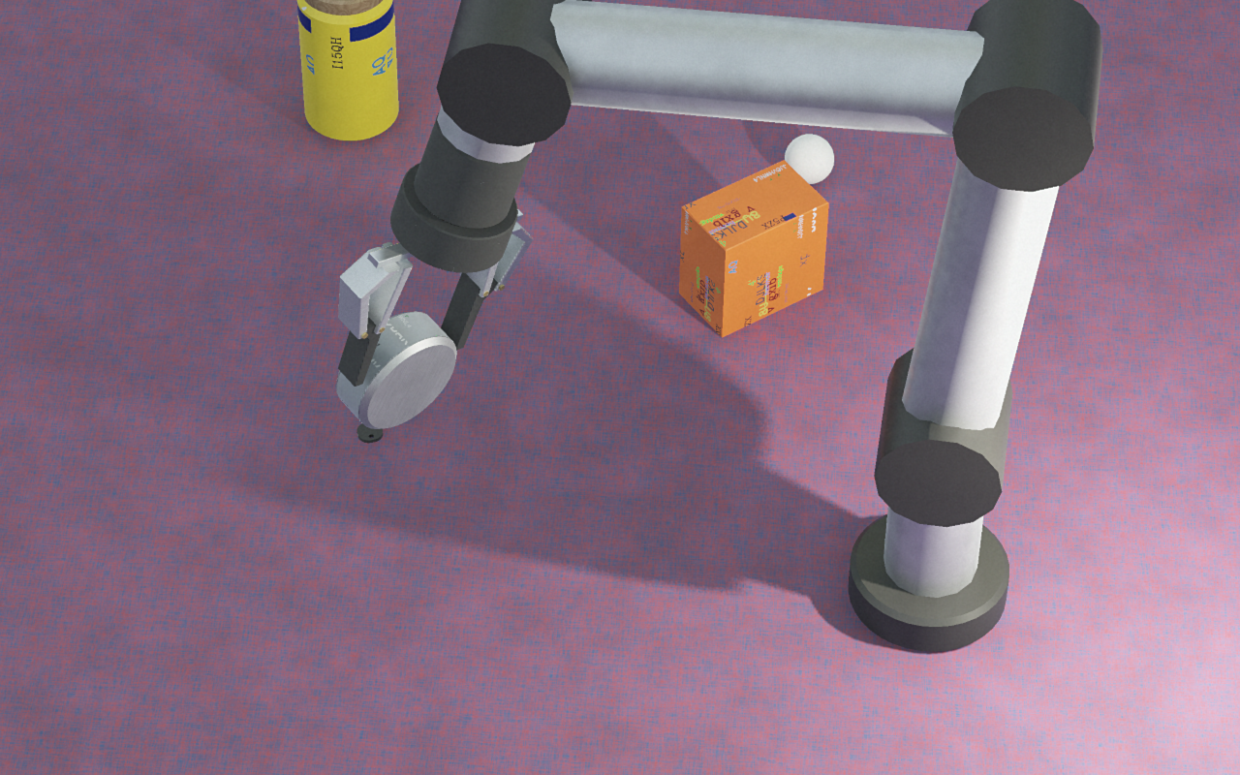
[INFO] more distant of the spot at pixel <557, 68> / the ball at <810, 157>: The ball at <810, 157>.
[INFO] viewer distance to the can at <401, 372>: 2.5 m.
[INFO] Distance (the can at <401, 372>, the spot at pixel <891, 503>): 0.3 m.
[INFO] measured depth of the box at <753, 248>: 2.8 m.
